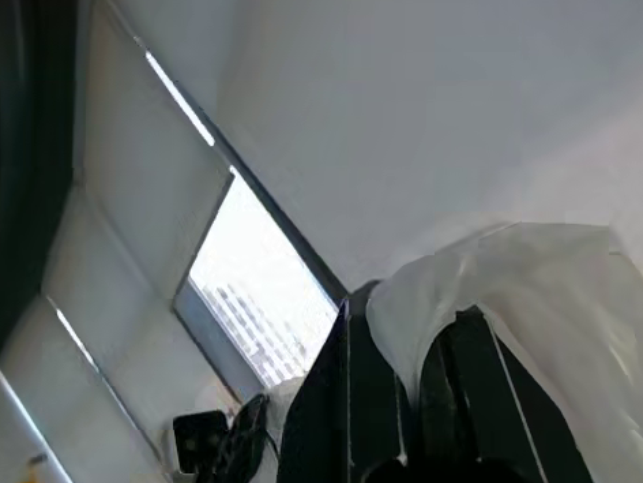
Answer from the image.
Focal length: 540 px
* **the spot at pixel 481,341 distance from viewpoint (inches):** 3.0
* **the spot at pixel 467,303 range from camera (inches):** 3.3
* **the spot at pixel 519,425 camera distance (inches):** 2.5
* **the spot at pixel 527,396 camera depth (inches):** 2.7
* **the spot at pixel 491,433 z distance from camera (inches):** 2.5
